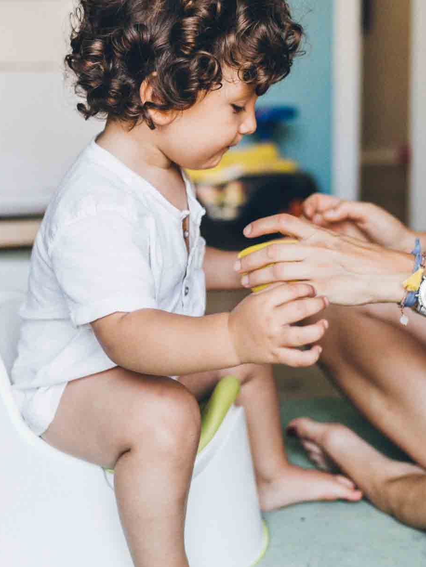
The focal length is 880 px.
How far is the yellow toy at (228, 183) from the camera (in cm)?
273.4
